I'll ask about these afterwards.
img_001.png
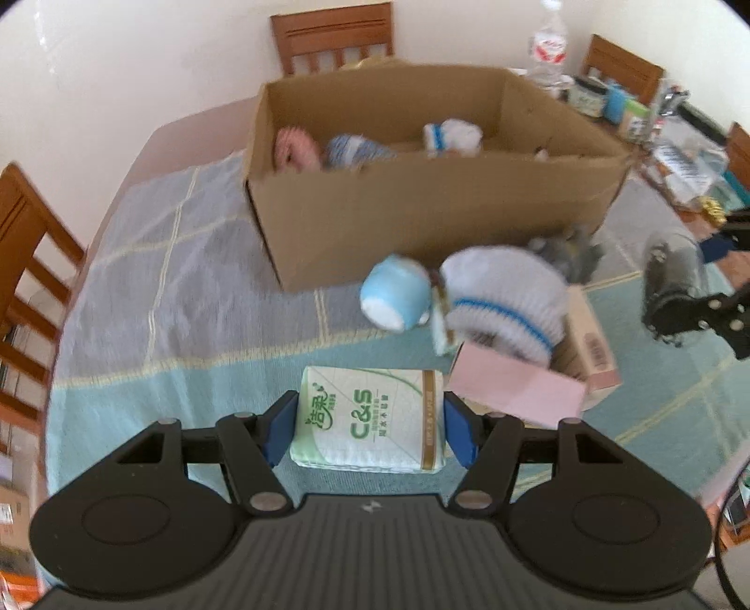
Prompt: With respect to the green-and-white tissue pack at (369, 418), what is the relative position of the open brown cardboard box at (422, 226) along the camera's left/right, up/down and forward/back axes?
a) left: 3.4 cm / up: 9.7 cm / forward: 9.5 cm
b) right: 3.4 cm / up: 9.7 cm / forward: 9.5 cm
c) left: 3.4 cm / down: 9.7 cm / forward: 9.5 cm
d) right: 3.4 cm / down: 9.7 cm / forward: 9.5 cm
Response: b

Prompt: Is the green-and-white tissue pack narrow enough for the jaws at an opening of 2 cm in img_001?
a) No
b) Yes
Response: a

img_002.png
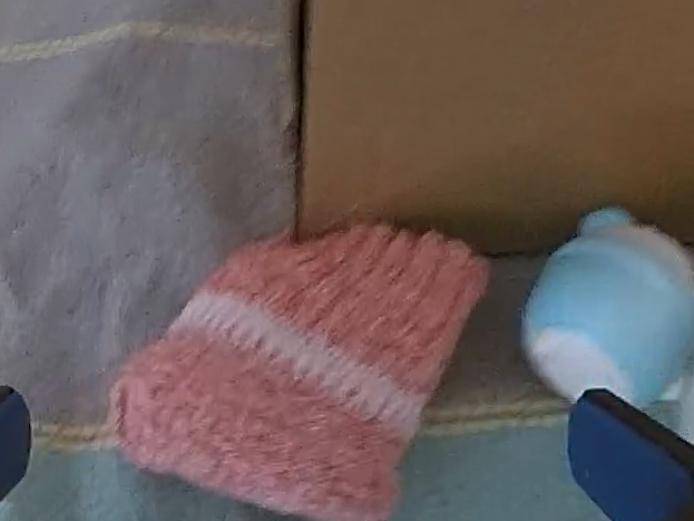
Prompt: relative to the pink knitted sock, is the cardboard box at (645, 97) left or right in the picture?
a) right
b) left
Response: a

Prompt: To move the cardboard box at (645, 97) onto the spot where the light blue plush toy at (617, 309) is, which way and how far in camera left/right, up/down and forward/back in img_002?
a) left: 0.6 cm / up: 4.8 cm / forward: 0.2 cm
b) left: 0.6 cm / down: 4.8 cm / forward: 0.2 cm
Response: b

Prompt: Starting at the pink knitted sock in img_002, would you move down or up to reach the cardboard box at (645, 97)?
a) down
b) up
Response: b

